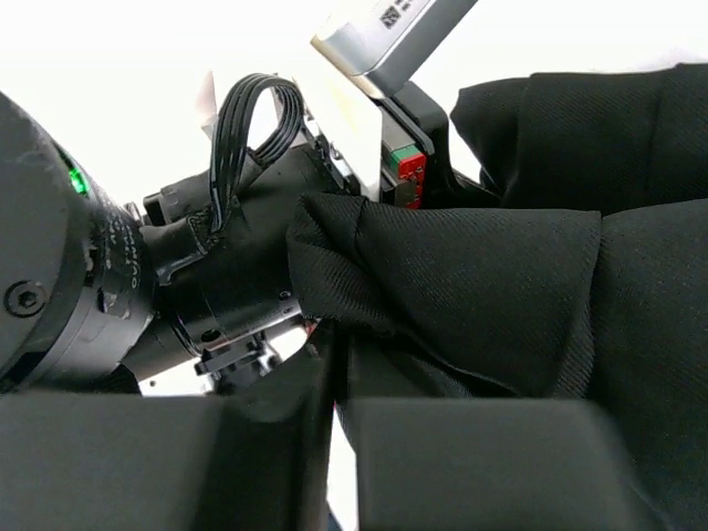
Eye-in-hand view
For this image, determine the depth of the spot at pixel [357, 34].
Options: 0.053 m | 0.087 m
0.087 m
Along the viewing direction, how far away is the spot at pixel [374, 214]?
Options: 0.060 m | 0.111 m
0.111 m
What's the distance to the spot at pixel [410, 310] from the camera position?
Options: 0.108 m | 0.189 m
0.108 m
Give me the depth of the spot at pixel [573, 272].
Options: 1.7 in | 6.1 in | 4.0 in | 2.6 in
4.0 in
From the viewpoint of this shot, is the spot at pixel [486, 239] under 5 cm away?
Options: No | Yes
No
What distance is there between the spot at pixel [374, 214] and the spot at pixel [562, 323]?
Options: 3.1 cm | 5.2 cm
5.2 cm
